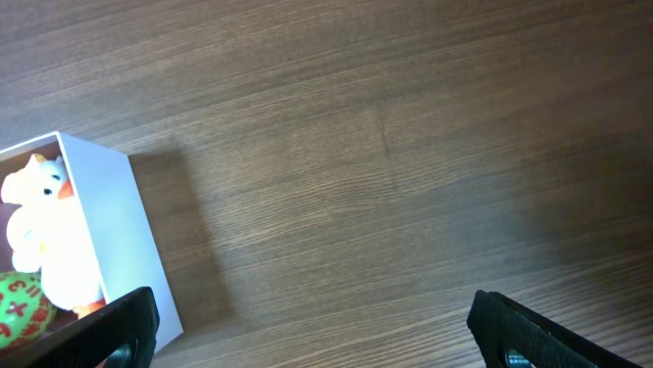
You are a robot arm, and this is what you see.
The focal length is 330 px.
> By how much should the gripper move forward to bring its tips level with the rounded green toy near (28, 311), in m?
about 0.136 meters
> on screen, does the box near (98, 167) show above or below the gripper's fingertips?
above
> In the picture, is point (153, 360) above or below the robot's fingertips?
below
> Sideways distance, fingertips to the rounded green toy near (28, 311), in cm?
left 25.4 centimeters
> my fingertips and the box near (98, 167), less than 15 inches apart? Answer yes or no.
yes
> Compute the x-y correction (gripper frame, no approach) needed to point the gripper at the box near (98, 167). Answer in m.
left 0.197 meters, down 0.035 meters
